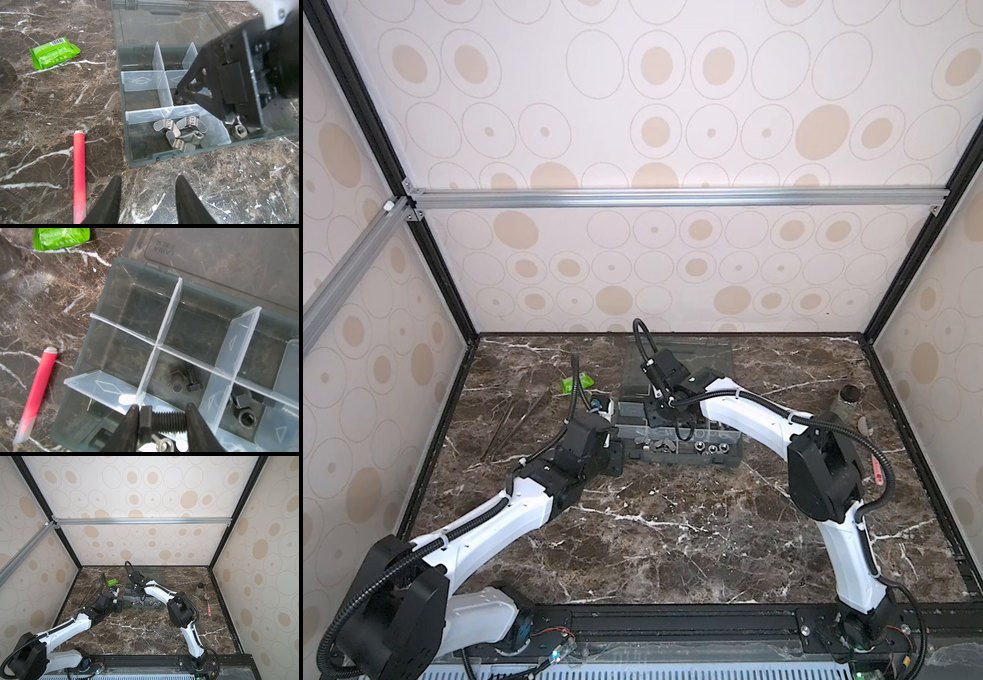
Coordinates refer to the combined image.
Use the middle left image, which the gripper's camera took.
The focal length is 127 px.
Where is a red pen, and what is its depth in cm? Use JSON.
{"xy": [37, 392], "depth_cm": 18.0}
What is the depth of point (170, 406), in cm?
15.9
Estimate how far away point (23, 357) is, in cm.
19.8
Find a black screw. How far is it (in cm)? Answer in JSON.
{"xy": [168, 421], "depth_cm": 8.8}
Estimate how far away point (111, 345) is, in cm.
17.9
